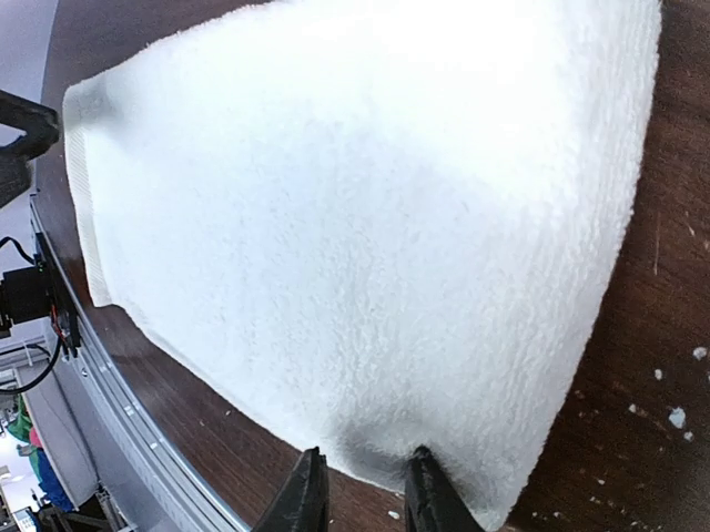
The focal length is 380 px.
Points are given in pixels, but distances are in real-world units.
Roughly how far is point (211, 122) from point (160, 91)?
0.138 feet

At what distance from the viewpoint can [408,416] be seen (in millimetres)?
91

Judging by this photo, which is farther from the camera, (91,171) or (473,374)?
(91,171)

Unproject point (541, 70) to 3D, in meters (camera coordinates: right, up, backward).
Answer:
(0.035, 0.037, -0.060)

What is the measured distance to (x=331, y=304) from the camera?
3.94 inches

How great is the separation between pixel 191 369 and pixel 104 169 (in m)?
0.12

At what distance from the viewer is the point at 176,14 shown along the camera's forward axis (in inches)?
5.07

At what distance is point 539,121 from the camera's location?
0.206 feet

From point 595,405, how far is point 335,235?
74 mm

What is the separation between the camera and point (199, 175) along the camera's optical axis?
124 millimetres

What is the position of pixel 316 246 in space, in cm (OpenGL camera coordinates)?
(-1.2, 0.5, -9.9)

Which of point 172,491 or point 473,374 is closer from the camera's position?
point 473,374

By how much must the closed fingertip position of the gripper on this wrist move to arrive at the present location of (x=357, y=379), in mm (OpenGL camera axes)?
(-2, 23, -7)

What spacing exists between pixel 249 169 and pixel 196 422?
0.14m

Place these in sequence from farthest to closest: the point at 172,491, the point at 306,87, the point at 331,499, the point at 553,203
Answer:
the point at 172,491, the point at 331,499, the point at 306,87, the point at 553,203

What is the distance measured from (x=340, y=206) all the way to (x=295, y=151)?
0.82 inches

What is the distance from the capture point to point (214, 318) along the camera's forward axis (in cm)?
13.5

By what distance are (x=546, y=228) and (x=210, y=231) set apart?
0.11 m

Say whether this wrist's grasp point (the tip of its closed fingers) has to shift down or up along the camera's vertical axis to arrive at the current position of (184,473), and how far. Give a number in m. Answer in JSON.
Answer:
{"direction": "down", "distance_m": 0.088}

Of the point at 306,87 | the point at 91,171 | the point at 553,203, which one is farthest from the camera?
the point at 91,171

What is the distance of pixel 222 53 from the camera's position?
105 millimetres

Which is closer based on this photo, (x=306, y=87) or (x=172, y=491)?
(x=306, y=87)

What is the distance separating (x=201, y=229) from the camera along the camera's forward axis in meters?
0.13

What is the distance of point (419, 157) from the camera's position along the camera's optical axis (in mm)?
78

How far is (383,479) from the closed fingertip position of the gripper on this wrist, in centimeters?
1.5

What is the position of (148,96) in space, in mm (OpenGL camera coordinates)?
(-92, 73, -135)

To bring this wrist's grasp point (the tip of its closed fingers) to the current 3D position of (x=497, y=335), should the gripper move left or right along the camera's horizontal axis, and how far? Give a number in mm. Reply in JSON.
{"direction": "right", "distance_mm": 27}
